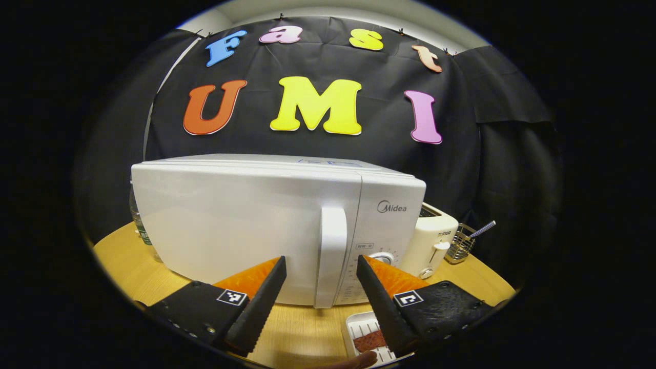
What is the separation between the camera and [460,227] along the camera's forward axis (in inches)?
13.03

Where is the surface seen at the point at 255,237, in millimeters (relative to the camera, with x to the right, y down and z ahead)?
(-62, 51, 129)

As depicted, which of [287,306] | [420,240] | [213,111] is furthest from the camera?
[213,111]

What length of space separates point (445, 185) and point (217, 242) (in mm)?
786

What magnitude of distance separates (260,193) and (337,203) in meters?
0.06

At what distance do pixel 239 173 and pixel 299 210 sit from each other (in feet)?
0.19

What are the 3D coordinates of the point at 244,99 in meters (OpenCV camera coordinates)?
(-0.323, -0.396, 0.503)

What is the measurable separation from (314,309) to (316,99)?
2.250 ft

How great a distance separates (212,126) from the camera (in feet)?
1.63

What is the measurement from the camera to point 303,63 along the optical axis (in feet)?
1.66

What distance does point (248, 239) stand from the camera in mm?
130

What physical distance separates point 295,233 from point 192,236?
11.8 centimetres

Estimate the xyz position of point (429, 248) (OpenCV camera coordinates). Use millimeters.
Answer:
(169, 114, 210)

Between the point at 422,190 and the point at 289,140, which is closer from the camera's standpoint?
the point at 422,190

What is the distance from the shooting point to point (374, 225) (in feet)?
0.44

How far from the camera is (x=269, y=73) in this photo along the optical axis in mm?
496

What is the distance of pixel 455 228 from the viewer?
0.21 m

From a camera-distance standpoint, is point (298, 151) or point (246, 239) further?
point (298, 151)

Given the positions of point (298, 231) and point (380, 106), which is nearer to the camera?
point (298, 231)

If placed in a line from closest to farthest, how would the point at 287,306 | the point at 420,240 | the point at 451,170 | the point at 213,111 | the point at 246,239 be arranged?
1. the point at 246,239
2. the point at 287,306
3. the point at 420,240
4. the point at 213,111
5. the point at 451,170

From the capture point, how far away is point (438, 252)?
0.21m

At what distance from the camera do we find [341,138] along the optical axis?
1.856 feet

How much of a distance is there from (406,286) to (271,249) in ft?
0.38
